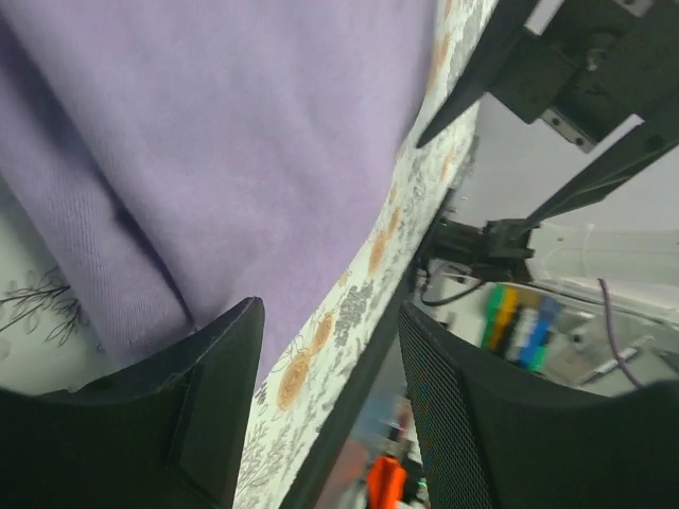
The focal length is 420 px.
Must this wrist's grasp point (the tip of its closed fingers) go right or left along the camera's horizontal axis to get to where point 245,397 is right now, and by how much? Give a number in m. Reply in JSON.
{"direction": "left", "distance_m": 0.024}

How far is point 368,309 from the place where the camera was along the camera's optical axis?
40.1cm

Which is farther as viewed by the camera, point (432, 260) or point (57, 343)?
point (432, 260)

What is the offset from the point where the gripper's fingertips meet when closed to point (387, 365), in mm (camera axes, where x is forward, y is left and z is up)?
(451, -83, -136)

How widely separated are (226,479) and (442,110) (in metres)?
0.232

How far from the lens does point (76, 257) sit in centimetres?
9.5

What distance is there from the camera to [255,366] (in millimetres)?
137

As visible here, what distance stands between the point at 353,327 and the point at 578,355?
0.876 m

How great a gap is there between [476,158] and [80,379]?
2.767 feet

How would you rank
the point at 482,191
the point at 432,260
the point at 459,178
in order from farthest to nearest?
1. the point at 482,191
2. the point at 459,178
3. the point at 432,260

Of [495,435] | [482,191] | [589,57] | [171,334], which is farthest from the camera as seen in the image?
[482,191]

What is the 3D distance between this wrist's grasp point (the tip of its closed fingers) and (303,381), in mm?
157

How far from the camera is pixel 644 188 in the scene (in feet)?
2.279

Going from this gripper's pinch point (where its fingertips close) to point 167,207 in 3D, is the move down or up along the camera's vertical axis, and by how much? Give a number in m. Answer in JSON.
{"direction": "up", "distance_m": 0.031}

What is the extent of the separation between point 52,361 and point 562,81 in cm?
28.9

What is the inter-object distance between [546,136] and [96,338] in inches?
32.39

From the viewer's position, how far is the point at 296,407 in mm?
292

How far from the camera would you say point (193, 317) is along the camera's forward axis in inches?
5.28

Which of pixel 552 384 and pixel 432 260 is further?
pixel 432 260

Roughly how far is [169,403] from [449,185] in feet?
2.122

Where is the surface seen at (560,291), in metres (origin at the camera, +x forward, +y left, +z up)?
(0.877, -0.487, -0.070)

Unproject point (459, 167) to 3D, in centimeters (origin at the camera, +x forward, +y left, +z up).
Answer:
(71.0, -22.0, 15.6)

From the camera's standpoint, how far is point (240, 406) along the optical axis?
0.382 ft

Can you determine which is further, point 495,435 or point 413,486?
point 413,486

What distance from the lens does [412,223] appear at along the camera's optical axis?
477mm

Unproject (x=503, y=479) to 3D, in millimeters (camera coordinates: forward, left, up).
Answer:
(62, -26, -33)

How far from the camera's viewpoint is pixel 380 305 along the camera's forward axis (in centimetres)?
44.7
